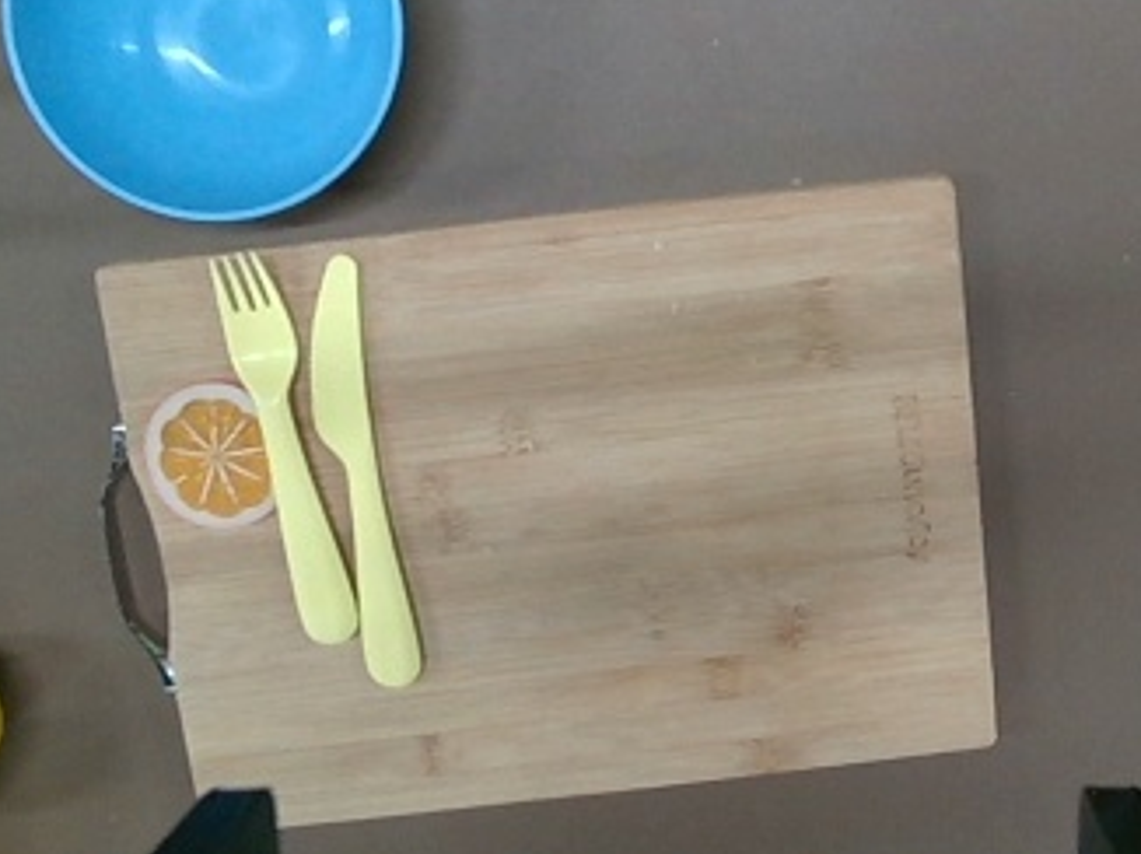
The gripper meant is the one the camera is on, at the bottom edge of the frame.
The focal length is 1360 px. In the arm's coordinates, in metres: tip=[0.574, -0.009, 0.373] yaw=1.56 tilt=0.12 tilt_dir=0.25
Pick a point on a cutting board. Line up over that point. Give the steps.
Cutting board: at (673, 428)
Where the gripper would land: (711, 279)
Gap right in the picture ≈ -0.016 m
Gap up in the picture ≈ -0.059 m
Picture right, in the arm's axes = (cos(yaw), sin(yaw)) = (cos(1.56), sin(1.56)) = (0.011, 1.000)
Picture up, in the arm's axes = (-sin(yaw), cos(yaw)) = (-1.000, 0.011)
Move = gap right * picture right + gap up * picture up = -0.016 * (0.011, 1.000) + (-0.059) * (-1.000, 0.011) = (0.059, -0.017) m
New position = tip + move = (0.574, -0.009) + (0.059, -0.017) = (0.633, -0.026) m
Distance to move = sqrt(0.059^2 + (-0.017)^2) = 0.061 m
Lined up to begin with (within 0.02 m)? 0.061 >= 0.02, so no
